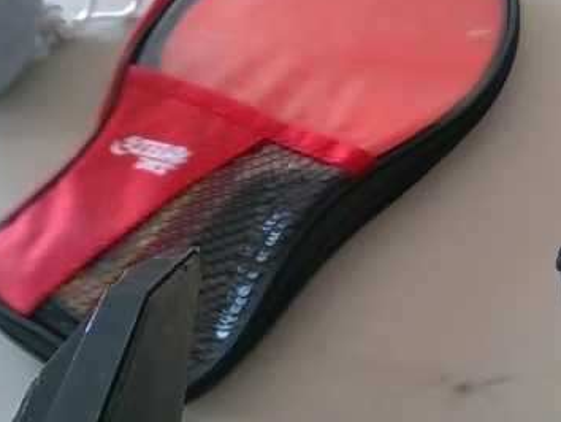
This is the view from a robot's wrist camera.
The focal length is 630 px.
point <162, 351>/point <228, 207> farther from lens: point <228, 207>
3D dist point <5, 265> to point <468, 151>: 19.5 cm
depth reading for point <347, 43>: 30.5 cm
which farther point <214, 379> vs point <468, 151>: point <468, 151>
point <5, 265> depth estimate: 25.0 cm
